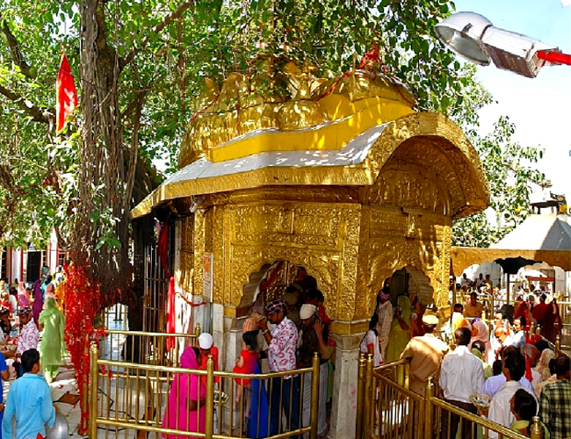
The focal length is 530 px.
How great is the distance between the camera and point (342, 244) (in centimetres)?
588

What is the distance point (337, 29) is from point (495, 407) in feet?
18.4

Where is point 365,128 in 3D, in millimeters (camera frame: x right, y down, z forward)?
(931, -1065, 6262)

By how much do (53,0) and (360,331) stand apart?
22.8 feet

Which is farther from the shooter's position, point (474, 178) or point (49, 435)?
point (474, 178)

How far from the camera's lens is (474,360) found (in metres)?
5.76

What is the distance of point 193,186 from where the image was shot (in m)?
6.58

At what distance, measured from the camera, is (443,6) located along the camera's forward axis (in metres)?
7.11

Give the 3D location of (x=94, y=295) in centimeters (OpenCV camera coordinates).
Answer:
(-270, 107, 756)

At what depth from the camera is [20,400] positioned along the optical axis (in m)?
4.83

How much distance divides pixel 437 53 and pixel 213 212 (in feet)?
11.6

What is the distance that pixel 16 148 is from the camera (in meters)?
12.0

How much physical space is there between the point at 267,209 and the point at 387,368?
224 cm

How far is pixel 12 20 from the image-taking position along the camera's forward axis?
9766mm

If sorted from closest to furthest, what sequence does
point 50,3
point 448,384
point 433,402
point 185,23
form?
point 433,402, point 448,384, point 50,3, point 185,23

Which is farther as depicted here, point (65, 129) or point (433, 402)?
point (65, 129)

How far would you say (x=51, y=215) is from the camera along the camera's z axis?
29.2 feet

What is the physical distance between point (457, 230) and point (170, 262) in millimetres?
12983

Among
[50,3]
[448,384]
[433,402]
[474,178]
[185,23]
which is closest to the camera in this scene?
[433,402]

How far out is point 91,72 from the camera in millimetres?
7809

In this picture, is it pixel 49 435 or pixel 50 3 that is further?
pixel 50 3

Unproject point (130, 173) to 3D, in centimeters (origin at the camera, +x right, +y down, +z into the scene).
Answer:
(-247, -73, 850)

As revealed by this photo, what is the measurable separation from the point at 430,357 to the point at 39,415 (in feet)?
13.3
